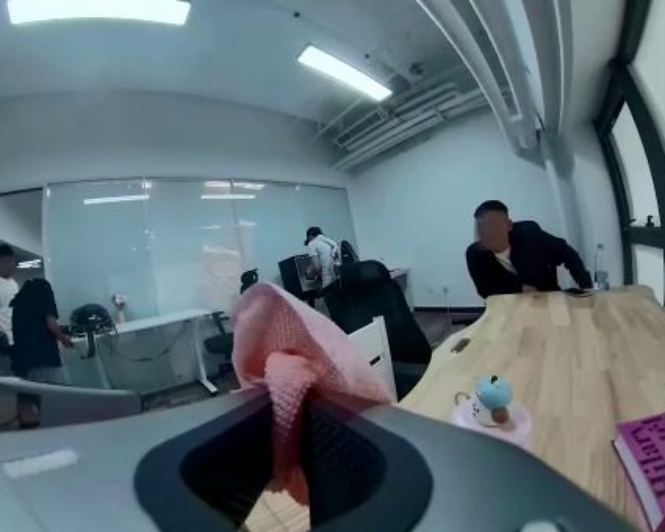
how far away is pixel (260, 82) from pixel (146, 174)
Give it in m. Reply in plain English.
Around 1.75 metres, point to point.
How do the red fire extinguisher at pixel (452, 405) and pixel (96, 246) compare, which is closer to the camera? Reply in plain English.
I don't see a red fire extinguisher.
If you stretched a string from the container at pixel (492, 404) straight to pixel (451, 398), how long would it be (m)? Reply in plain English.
~0.36 metres
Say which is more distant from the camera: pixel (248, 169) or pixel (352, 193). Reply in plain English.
Pixel (352, 193) is the farther one.
